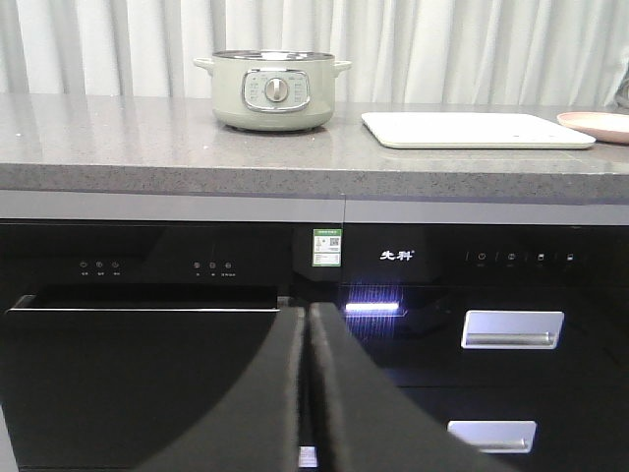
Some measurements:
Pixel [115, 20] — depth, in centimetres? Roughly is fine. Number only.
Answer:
125
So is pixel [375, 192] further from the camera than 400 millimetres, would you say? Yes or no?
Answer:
yes
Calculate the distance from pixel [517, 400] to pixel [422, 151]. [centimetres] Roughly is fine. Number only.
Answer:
47
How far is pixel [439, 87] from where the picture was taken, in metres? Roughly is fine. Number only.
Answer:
1.28
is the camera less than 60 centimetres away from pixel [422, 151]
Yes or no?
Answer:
no
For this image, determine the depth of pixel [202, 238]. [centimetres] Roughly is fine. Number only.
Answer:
76
